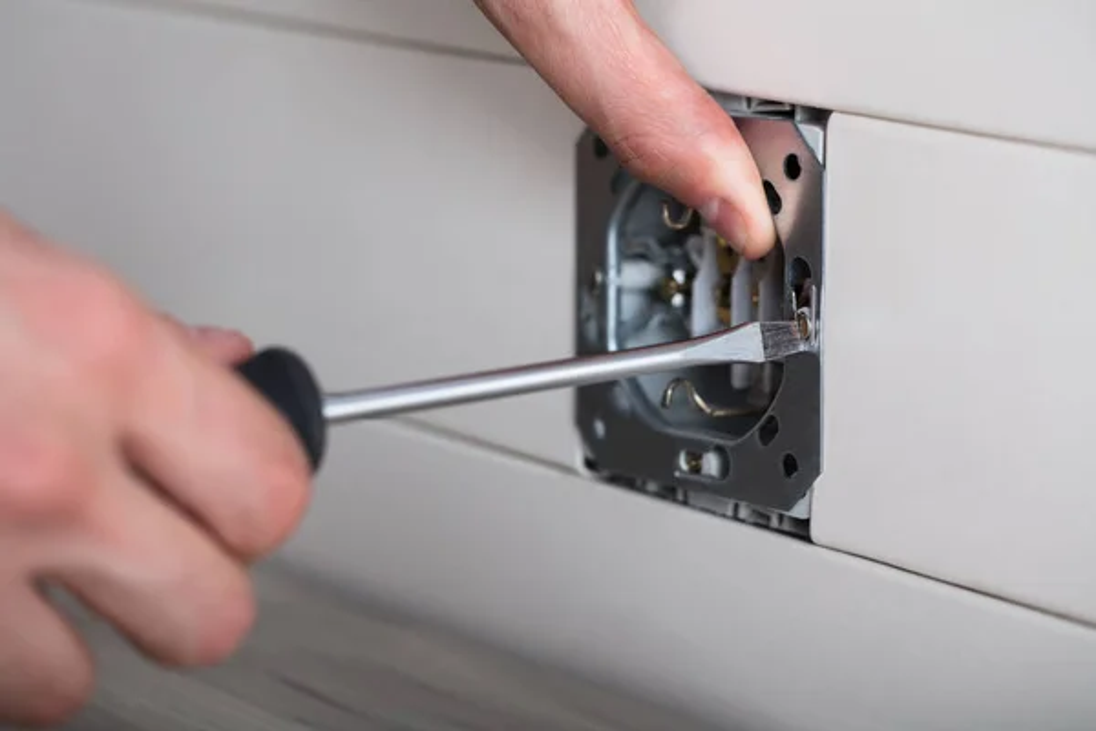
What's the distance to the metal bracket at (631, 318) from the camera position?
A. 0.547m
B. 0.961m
A.
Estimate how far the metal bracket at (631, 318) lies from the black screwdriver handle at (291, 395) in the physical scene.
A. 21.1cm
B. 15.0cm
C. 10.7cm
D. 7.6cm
B.
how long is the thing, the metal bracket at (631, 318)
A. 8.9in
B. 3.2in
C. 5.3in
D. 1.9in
B.
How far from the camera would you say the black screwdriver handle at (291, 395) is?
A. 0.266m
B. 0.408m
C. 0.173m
B.
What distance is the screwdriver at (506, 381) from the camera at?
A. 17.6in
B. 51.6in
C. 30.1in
A.
